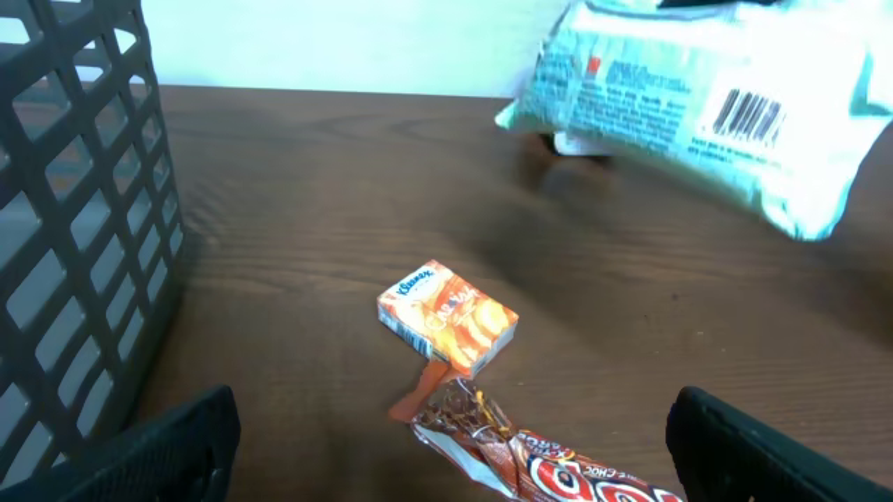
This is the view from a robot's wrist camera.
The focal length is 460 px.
Please estimate the fingertips' distance from the barcode at x=751, y=113.
Answer:
around 14.6 cm
Are my finger tips less than 14 cm off from the packet at x=451, y=321?
Answer:
no
